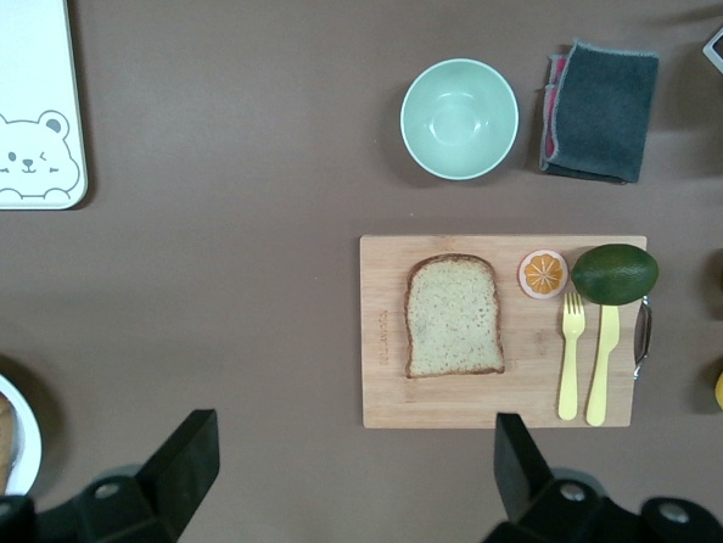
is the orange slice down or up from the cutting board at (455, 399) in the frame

up

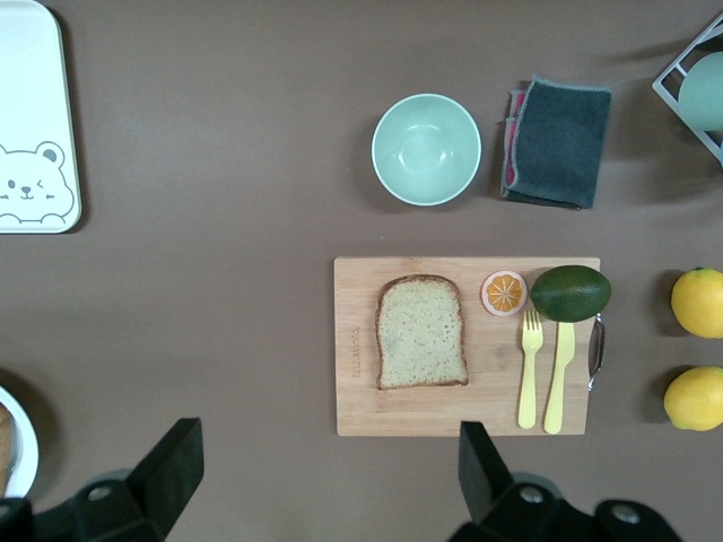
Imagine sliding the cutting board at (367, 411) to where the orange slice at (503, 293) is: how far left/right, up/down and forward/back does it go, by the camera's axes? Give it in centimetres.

16.8 right, 15.7 up, 3.3 back

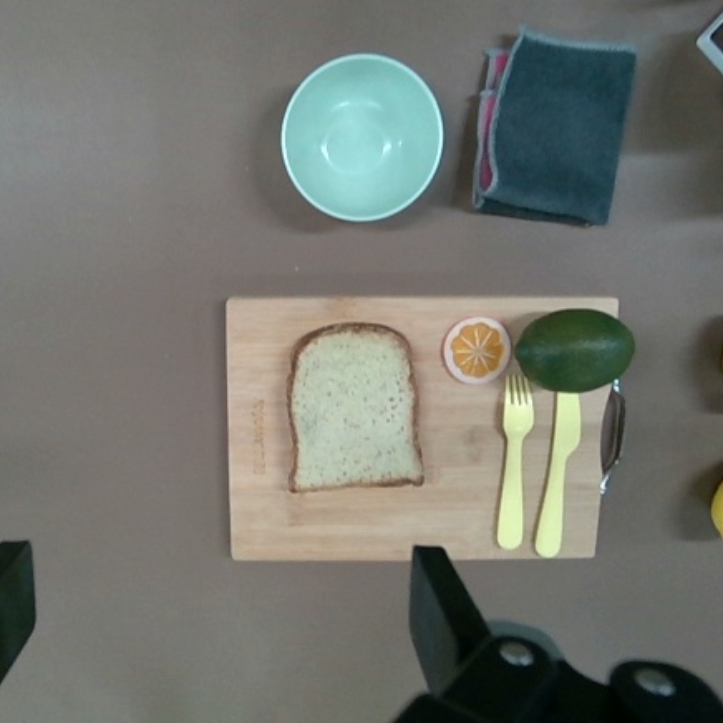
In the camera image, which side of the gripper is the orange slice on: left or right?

right

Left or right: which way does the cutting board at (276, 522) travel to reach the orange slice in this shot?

right

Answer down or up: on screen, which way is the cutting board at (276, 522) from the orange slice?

down

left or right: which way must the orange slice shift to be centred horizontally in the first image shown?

left

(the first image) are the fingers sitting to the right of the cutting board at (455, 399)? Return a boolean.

false

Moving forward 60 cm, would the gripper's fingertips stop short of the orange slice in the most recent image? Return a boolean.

false

